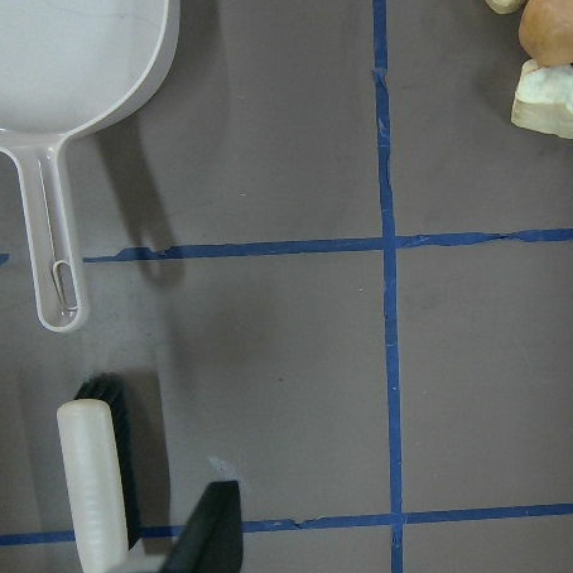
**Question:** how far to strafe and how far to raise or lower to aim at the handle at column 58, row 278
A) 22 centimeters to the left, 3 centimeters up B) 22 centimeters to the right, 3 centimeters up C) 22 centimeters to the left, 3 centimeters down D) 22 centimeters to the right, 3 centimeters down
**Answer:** A

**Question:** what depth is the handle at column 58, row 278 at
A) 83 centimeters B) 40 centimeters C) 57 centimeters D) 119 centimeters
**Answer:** B

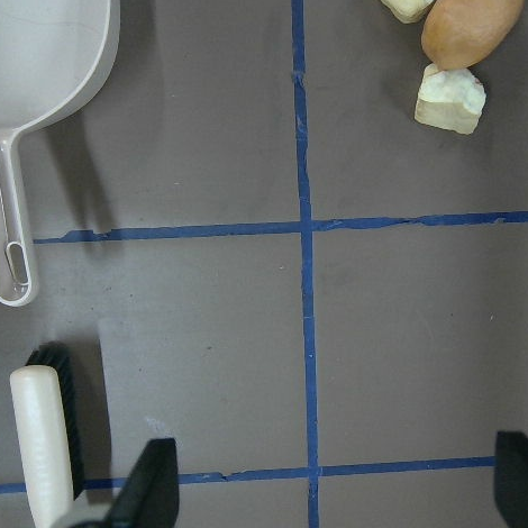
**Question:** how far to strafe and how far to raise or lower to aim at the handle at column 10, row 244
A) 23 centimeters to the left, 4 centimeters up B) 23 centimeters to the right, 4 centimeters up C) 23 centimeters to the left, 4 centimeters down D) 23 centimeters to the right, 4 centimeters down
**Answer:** A

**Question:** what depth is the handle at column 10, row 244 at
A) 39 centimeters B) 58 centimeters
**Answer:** A

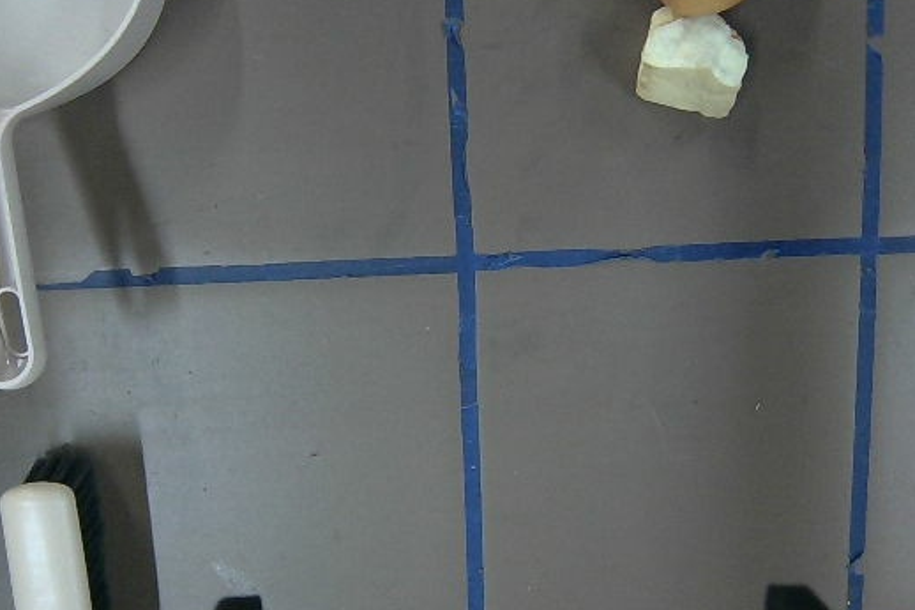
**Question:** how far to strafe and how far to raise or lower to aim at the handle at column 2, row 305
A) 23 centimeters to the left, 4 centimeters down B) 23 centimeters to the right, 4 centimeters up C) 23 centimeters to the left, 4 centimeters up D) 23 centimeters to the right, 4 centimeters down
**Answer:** C

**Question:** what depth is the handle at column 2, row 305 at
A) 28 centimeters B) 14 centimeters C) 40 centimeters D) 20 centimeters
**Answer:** C

